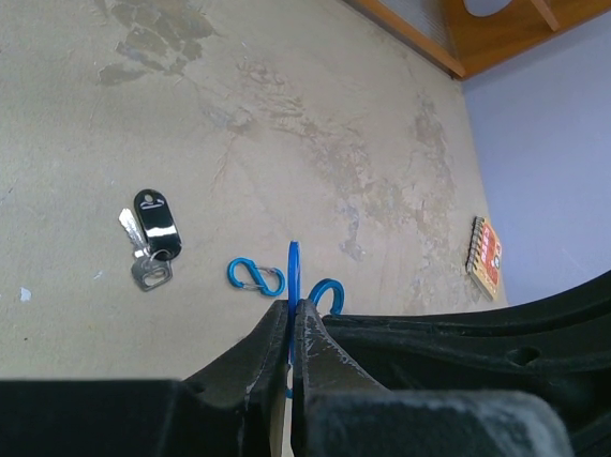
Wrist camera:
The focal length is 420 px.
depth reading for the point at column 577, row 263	59.4 centimetres
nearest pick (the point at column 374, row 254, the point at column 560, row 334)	the point at column 560, row 334
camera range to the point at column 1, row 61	23.8 centimetres
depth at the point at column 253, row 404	6.1 centimetres
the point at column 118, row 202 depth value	26.4 centimetres
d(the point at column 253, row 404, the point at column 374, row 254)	38.1 centimetres
